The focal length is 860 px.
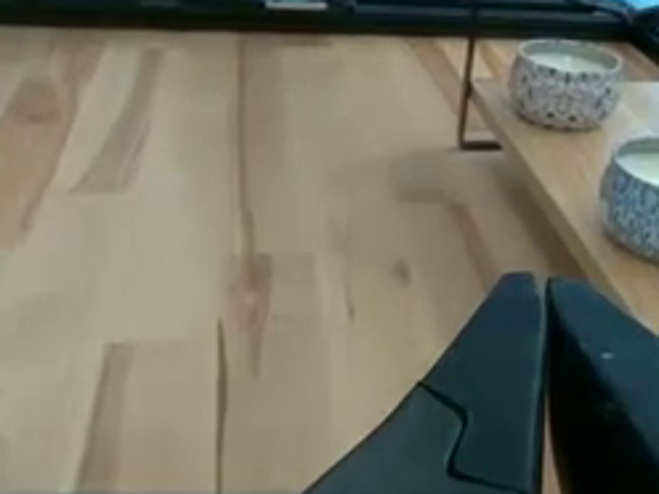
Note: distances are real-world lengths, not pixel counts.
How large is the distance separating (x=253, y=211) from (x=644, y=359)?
1.303 ft

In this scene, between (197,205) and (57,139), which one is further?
(57,139)

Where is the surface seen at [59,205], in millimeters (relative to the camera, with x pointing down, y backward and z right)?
(-22, -469, -134)

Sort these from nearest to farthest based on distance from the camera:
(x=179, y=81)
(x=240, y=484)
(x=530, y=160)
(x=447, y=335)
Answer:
(x=240, y=484), (x=447, y=335), (x=530, y=160), (x=179, y=81)

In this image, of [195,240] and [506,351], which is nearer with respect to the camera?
[506,351]

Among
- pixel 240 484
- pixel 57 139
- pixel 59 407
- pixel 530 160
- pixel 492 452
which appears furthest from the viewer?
pixel 57 139

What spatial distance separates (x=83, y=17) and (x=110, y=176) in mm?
278

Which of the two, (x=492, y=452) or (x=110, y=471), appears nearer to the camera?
(x=492, y=452)

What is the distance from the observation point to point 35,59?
0.650 meters

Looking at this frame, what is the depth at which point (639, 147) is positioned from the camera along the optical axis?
1.176ft

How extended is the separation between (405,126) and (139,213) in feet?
0.626

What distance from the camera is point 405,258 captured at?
16.84 inches

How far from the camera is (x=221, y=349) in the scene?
368 mm

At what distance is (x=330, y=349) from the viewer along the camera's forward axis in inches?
14.48

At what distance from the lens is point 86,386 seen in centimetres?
34.8

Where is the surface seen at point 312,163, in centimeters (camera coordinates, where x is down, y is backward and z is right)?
(-5.0, -51.7, -0.8)

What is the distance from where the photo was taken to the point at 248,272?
41.7cm

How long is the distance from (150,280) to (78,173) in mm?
119

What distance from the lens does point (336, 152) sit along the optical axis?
533mm

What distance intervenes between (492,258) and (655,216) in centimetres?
11.4

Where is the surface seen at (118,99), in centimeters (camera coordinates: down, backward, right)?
(-9.8, -59.2, -13.5)

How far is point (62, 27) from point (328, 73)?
223mm

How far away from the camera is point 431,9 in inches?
30.14
